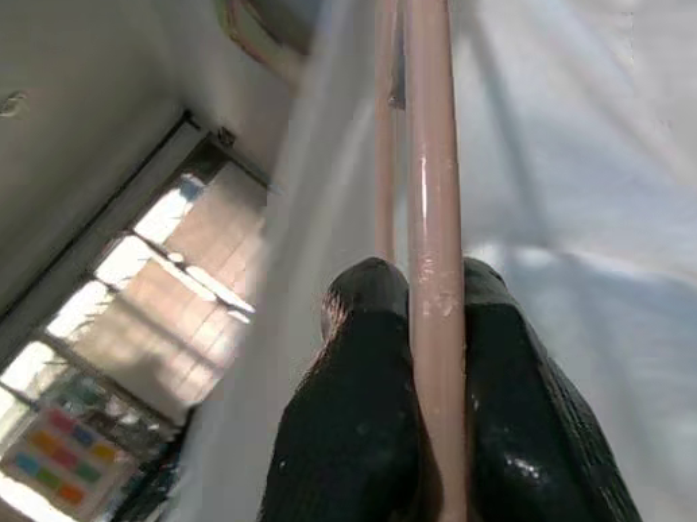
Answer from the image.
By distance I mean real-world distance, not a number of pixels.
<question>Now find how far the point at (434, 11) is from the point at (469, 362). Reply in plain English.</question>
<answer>They're about 5.4cm apart.</answer>
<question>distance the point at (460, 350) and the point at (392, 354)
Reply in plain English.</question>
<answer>roughly 0.8cm</answer>
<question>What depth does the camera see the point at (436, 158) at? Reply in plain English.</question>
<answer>Its depth is about 7.4cm.</answer>
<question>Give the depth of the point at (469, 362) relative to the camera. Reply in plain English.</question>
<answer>Looks like 6.4cm.</answer>
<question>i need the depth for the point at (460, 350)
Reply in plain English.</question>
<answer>6.4cm or so.</answer>
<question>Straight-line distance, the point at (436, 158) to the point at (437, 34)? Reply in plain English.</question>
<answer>I get 2.1cm.</answer>
